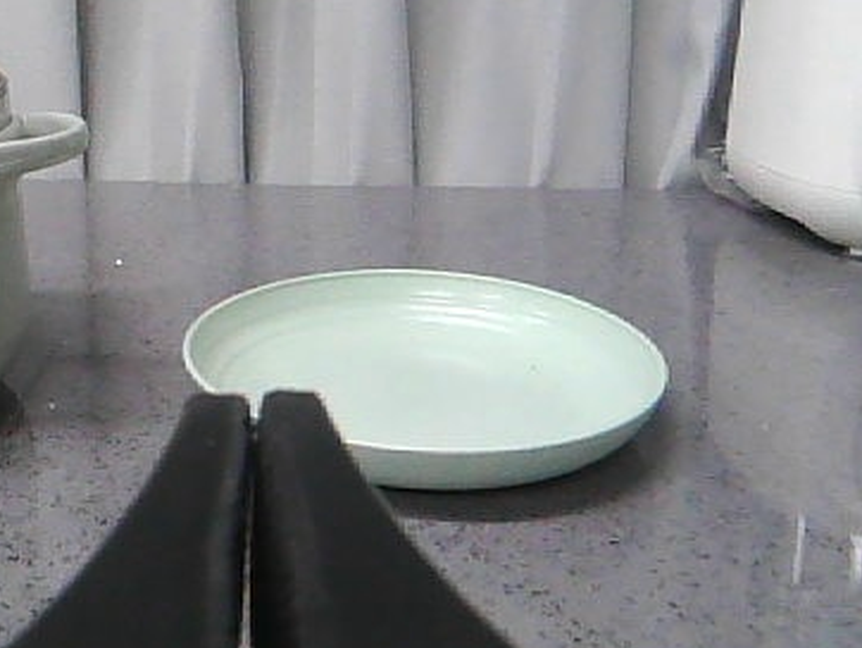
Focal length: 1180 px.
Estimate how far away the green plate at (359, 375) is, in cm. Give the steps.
Actual span: about 18.5 cm
Edge pixels: (187, 364), (660, 395)
Apparent span = sqrt((660 - 187)^2 + (395 - 364)^2) = 474 px
Distance from the camera = focal length * actual span / apparent span = 1180 * 18.5 / 474 = 46.1 cm
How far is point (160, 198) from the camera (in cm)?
84.1
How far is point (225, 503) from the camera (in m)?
0.093
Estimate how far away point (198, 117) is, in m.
0.877
